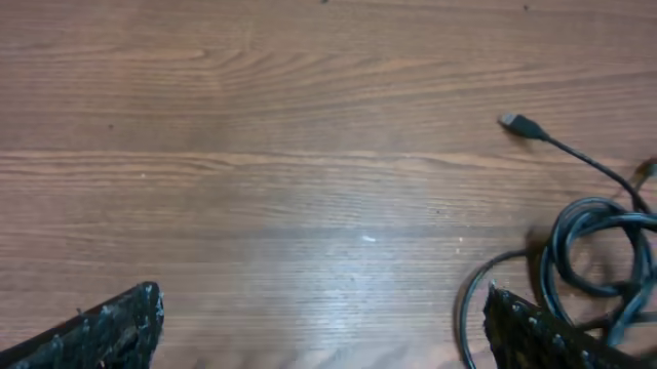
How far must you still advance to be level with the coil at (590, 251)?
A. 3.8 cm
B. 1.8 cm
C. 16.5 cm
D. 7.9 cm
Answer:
C
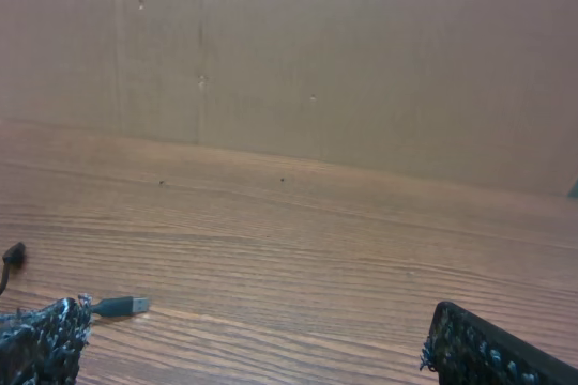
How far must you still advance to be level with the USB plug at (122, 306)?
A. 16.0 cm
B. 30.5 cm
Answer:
A
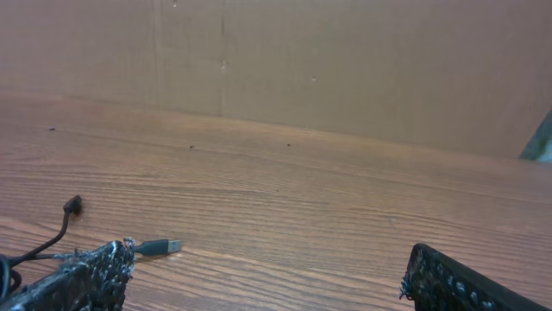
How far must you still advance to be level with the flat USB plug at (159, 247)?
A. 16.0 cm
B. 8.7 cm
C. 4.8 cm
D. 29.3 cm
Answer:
A
